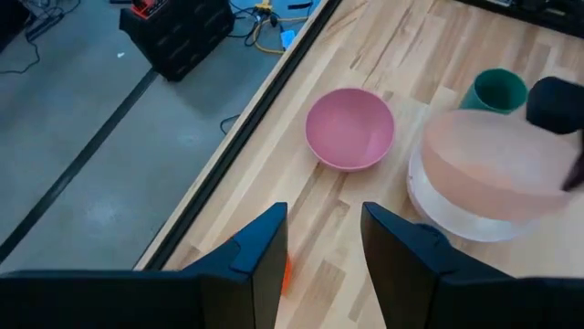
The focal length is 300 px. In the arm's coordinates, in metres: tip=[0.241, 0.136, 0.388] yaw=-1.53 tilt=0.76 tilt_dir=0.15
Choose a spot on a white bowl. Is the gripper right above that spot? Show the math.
White bowl: at (457, 219)
Going straight down, the gripper lands at: (330, 276)
Gap right in the picture ≈ 0.179 m
Gap up in the picture ≈ 0.067 m
Picture right, in the arm's axes = (cos(yaw), sin(yaw)) = (cos(-1.53), sin(-1.53)) = (0.041, -0.999)
Picture up, in the arm's axes = (-sin(yaw), cos(yaw)) = (0.999, 0.041)
Move = gap right × picture right + gap up × picture up = 0.179 × (0.041, -0.999) + 0.067 × (0.999, 0.041) = (0.074, -0.176) m
Target = tip + move = (0.241, 0.136) + (0.074, -0.176) = (0.315, -0.040) m
Length of the move = √(0.074² + (-0.176)²) = 0.191 m
Lined up (within 0.02 m)? 0.191 ≥ 0.02, so no
